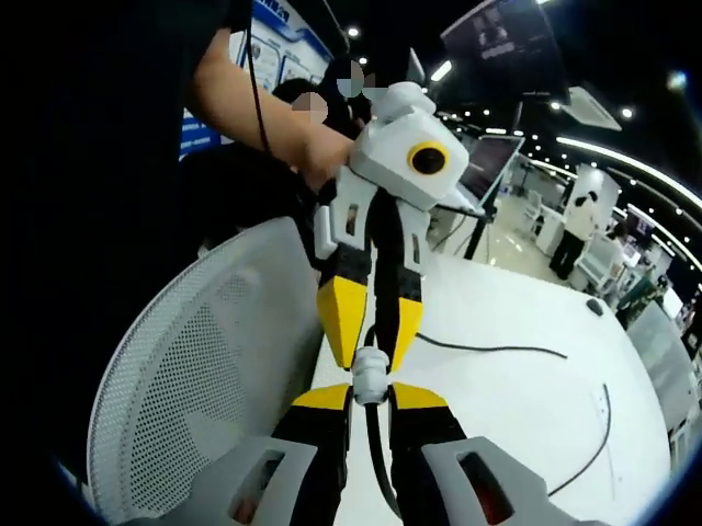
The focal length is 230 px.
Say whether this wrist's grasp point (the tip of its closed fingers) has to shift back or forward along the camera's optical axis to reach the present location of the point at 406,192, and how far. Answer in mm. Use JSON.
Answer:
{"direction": "forward", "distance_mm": 37}

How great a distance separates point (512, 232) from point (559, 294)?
4.046 m

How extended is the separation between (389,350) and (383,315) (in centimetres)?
2.6

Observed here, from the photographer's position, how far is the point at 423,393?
0.091m

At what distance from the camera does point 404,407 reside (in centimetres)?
8.1

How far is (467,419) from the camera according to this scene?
0.809ft

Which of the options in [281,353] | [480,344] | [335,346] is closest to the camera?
[335,346]

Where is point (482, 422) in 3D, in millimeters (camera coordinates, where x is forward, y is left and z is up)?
(242, -168, -208)

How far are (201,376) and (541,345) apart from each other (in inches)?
23.19

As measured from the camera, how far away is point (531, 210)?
3655 mm

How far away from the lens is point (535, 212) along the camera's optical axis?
3.526 meters

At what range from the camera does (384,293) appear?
0.537ft

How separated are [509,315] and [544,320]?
137mm

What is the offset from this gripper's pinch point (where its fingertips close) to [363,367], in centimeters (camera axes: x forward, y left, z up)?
(-0.9, 0.3, 1.2)

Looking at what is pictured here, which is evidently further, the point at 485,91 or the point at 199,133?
the point at 485,91

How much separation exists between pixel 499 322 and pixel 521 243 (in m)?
4.003

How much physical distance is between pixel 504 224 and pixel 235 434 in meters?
5.139

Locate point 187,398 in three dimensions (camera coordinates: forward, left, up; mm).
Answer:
(138, 152, -110)

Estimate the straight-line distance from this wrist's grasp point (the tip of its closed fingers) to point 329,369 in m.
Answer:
0.183

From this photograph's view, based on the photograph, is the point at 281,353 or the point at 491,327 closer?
the point at 281,353

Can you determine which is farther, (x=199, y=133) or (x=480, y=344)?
(x=199, y=133)

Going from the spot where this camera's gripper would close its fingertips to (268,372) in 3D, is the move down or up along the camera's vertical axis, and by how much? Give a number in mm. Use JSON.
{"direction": "down", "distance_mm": 55}

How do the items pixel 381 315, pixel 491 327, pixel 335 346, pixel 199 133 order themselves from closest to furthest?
pixel 335 346 < pixel 381 315 < pixel 491 327 < pixel 199 133

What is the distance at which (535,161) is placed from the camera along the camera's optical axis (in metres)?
4.234

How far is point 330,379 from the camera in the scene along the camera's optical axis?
276 mm

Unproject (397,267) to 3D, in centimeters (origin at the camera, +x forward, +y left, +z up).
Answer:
(15.9, -2.5, 0.3)

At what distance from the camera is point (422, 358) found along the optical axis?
0.329 m
